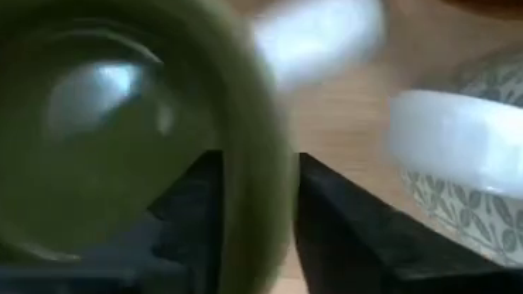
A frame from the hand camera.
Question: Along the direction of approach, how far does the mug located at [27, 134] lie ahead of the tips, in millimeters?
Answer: 32 mm.

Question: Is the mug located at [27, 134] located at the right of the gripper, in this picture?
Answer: No.

